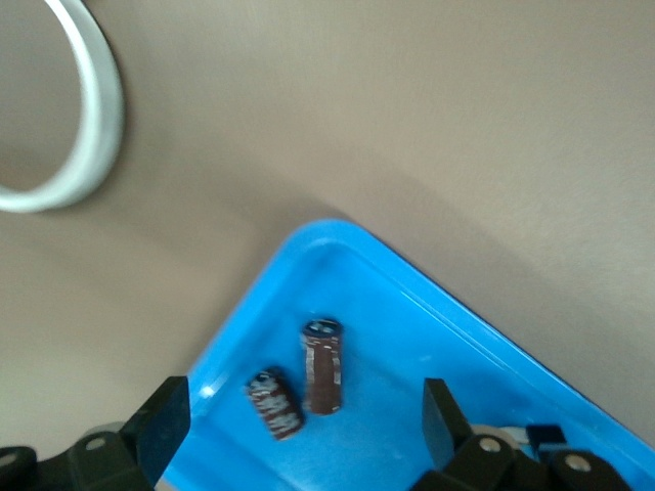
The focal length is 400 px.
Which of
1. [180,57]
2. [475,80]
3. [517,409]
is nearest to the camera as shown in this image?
[475,80]

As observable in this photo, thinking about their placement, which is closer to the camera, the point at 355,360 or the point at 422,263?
the point at 422,263

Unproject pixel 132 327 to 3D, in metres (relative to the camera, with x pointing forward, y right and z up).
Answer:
(0.322, -0.162, -0.064)

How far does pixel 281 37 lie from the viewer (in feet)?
0.806

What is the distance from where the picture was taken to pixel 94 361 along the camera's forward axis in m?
0.337

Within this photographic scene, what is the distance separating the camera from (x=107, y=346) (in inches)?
13.01

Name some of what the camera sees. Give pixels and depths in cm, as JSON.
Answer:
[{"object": "tray floor", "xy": [390, 338], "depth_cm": 28.2}]

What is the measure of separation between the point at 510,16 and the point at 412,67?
58mm

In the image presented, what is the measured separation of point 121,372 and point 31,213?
0.148m

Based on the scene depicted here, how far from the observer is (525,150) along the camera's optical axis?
239mm

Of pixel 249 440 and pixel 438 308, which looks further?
pixel 249 440

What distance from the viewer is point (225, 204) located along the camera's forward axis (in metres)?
0.280

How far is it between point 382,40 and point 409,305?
170 millimetres

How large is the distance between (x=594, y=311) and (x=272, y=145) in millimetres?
237

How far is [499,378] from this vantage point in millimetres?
276

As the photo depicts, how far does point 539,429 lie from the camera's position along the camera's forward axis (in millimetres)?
274

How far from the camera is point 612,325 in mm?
257

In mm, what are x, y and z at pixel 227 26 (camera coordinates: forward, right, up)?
(249, -65, 142)
